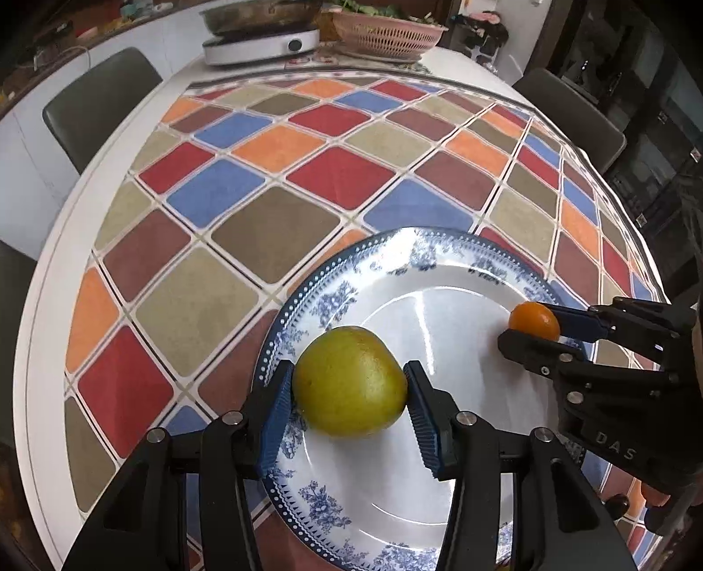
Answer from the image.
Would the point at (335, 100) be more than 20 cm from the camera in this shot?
yes

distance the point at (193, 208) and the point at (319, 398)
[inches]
roughly 7.0 in

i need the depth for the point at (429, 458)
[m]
roughly 0.068 m

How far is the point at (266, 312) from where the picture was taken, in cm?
roughly 14.9 cm

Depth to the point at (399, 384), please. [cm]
roughly 9.5 cm

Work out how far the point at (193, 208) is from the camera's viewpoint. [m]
roughly 0.183 m

